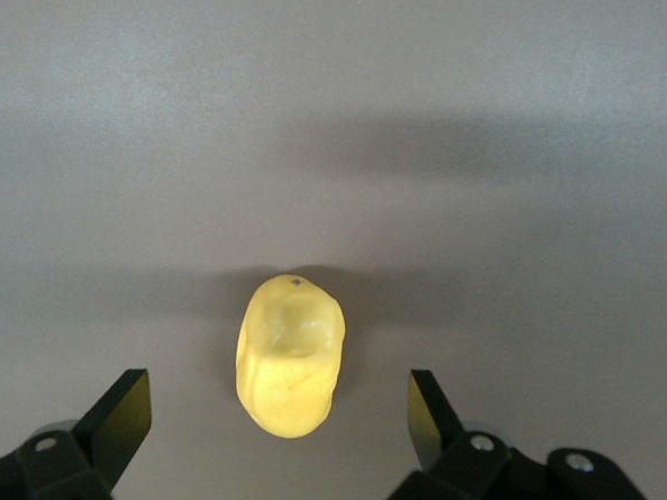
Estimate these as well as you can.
Input: Find: distance between gripper tips and the potato at [289, 355]. Tell me briefly.
Output: Measured at the fingertips, my distance to the potato at [289, 355] is 0.050 m.
